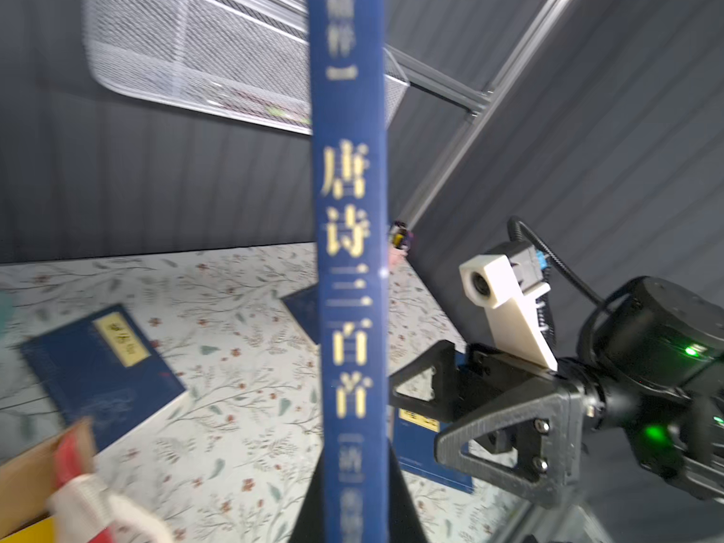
How far does the spot at pixel column 211, row 157 lie from the point of view of this shot? Use cm. -> 55.5
checking depth order, the spot at pixel column 25, row 296 or the spot at pixel column 696, row 14 nearer the camera? -> spot at pixel column 25, row 296
Would you say the spot at pixel column 644, row 99 sits under 100 centimetres away from the camera? -> yes
Can you tell me whether the spot at pixel column 233, row 201 or the spot at pixel column 99, row 445 is closer to the camera? -> spot at pixel column 99, row 445
Quick one: depth of the spot at pixel column 242, row 166? Use cm. -> 59.9
